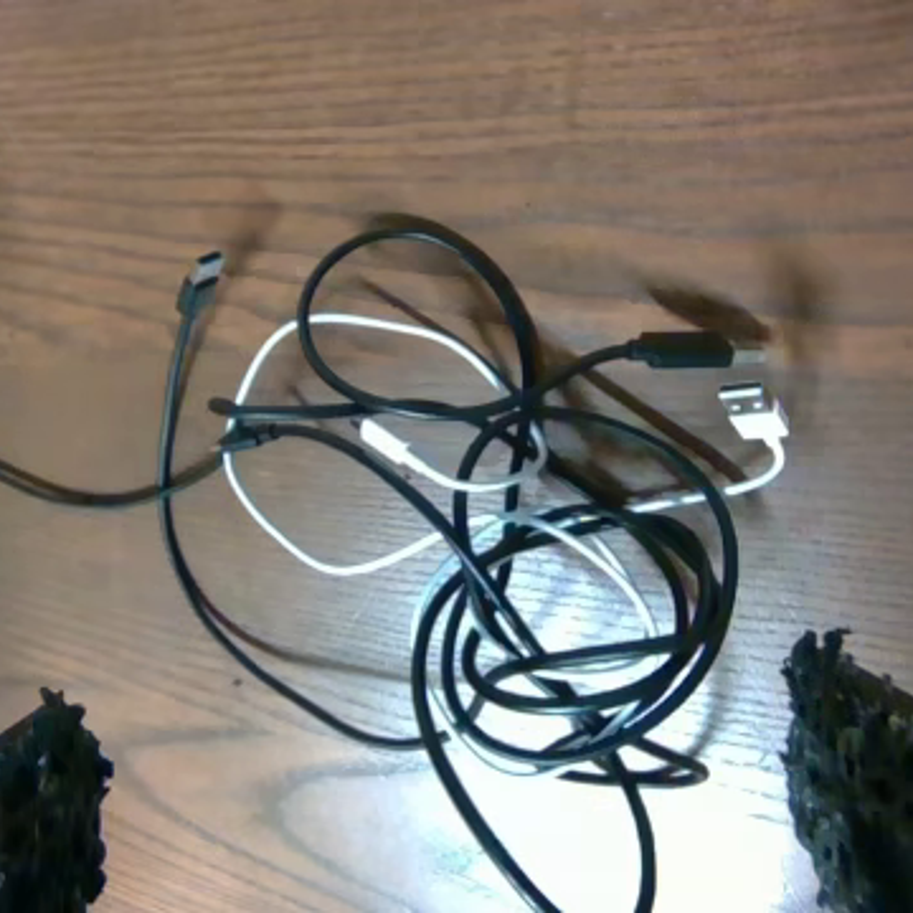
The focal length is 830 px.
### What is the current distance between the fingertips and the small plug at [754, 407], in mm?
205

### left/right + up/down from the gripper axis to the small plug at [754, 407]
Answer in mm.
108 right, then 24 down

